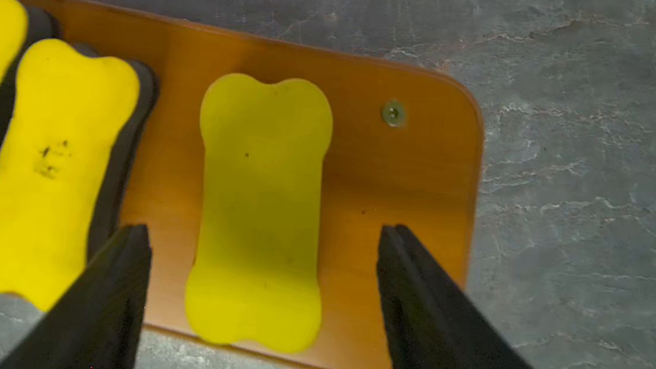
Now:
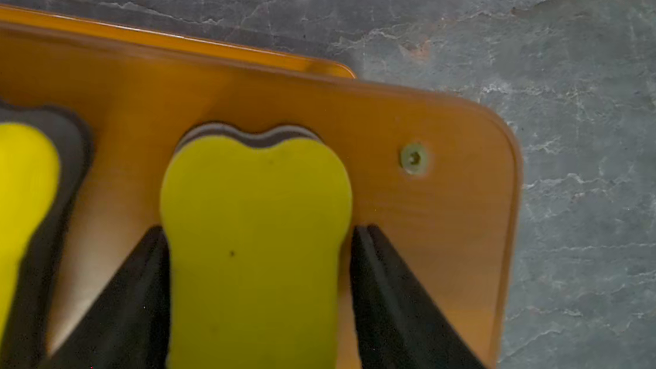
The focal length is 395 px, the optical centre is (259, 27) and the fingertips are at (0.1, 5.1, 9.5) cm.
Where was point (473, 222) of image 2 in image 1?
[441, 169]
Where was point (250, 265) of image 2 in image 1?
[259, 164]
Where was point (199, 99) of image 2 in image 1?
[229, 59]
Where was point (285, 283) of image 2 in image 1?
[283, 175]
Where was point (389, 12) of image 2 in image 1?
[409, 33]
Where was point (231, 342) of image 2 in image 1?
[244, 213]
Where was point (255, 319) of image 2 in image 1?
[261, 199]
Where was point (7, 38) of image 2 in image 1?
[108, 14]
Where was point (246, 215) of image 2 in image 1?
[257, 126]
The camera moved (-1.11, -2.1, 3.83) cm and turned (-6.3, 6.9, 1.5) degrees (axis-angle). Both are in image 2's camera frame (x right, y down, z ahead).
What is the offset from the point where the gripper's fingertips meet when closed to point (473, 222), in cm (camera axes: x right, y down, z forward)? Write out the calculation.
Same point in image 1: (441, 169)
Lens distortion: small
Corrected for the turn = (441, 169) rotated by (6.3, -6.9, -1.5) degrees = (384, 113)
Shift in y = 113 - 222 = -109 px
Pixels from centre = 113 - 27 = 86 px
Depth = (focal length * move down - pixels from centre * move ahead) / shift = (395 * (-2.1) - 86 * 3.83) / (-109) = (-829.5 - 329.38) / (-109) = -1158.88 / (-109) = 10.6 cm
Right of the camera ~ 5.7 cm
Down from the camera ~ 4.9 cm
From the fingertips = (right, down, depth) - fingertips = (5.7, 4.9, 10.6) - (0.1, 5.1, 9.5) = (5.6, -0.2, 1.1) cm
Would closing now pinch that exact spot? no
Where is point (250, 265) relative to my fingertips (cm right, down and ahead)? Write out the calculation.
Same point in image 1: (259, 164)
Lens distortion: small
Corrected for the turn = (259, 164) rotated by (6.3, -6.9, -1.5) degrees = (215, 118)
Shift in y = 118 - 265 = -147 px
Pixels from centre = 118 - 27 = 91 px
Depth = (focal length * move down - pixels from centre * move ahead) / shift = (395 * (-2.1) - 91 * 3.83) / (-147) = (-829.5 - 348.53) / (-147) = -1178.03 / (-147) = 8.0 cm
Right of the camera ~ -0.2 cm
Down from the camera ~ 4.5 cm
From the fingertips = (right, down, depth) - fingertips = (-0.2, 4.5, 8.0) - (0.1, 5.1, 9.5) = (-0.3, -0.6, -1.5) cm
Would closing now pinch that exact spot? maybe
